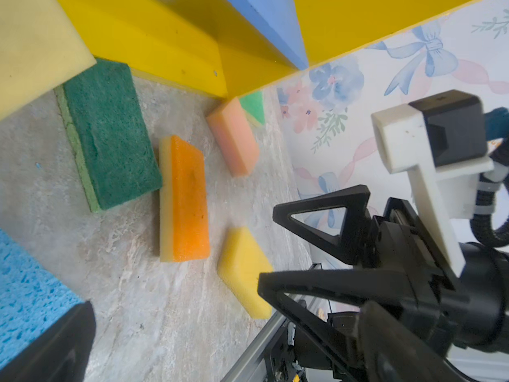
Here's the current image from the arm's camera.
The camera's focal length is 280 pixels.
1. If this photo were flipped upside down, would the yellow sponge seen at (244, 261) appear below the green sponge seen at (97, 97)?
no
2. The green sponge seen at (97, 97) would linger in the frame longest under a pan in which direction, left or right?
left
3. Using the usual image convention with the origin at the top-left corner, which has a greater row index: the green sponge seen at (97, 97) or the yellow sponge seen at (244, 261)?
the yellow sponge
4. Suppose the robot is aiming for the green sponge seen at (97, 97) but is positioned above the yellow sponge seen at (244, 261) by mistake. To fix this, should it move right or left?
left
